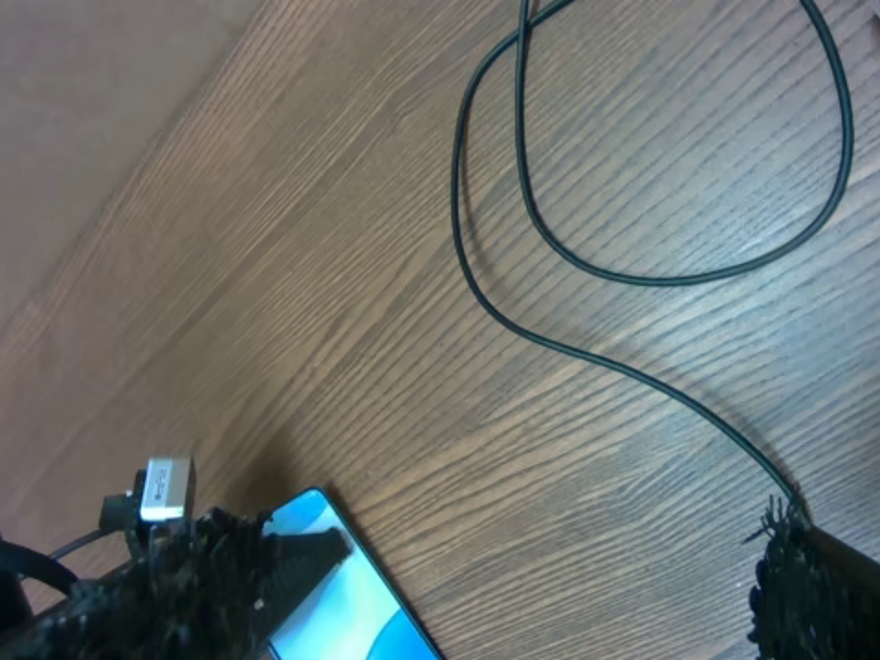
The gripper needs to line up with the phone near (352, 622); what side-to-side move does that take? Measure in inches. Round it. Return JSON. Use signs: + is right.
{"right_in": -4}
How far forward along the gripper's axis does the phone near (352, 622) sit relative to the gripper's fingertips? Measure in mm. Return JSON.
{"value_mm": 210}
